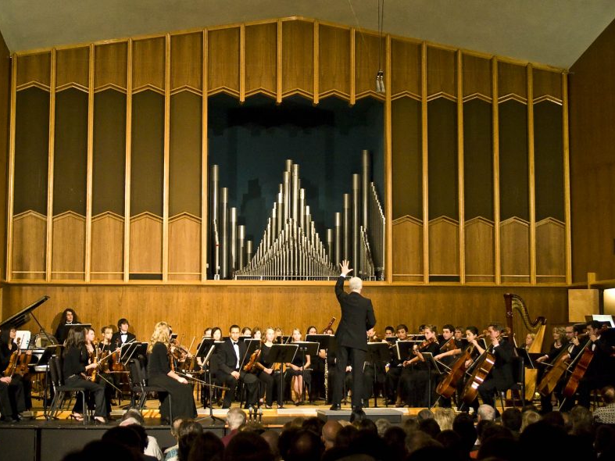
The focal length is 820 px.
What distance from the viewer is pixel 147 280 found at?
1417cm

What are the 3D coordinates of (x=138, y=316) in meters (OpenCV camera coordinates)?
(-2.93, 1.50, 14.19)

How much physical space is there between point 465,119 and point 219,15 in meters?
4.86

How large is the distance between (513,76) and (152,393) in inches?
348

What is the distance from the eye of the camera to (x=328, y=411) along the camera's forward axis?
877cm

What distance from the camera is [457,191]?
14999 millimetres

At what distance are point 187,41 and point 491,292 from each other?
7151mm

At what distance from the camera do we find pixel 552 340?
1474 centimetres

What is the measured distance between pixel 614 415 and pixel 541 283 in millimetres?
7158

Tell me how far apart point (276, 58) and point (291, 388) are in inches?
241

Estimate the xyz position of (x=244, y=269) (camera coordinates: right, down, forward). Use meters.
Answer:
(-1.13, 0.69, 14.54)

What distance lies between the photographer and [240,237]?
14625mm

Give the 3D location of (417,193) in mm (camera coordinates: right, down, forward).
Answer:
(2024, -682, 14946)

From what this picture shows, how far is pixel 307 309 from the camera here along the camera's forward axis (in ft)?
47.5

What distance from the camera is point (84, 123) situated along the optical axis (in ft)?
47.6

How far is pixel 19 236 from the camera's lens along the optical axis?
14.1 m

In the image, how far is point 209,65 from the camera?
14.8m

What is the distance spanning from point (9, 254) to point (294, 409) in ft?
20.5
